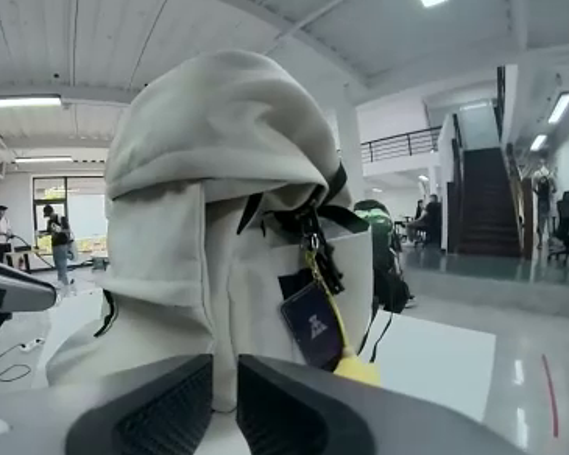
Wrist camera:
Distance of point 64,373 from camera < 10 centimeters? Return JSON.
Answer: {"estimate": false}
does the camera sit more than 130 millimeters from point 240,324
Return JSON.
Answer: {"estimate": true}
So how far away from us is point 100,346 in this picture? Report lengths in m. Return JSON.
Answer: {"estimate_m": 0.197}
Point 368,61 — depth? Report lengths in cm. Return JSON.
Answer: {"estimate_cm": 270.5}
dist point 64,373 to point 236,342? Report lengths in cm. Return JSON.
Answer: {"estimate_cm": 22.0}
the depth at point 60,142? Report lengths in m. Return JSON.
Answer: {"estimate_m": 2.926}
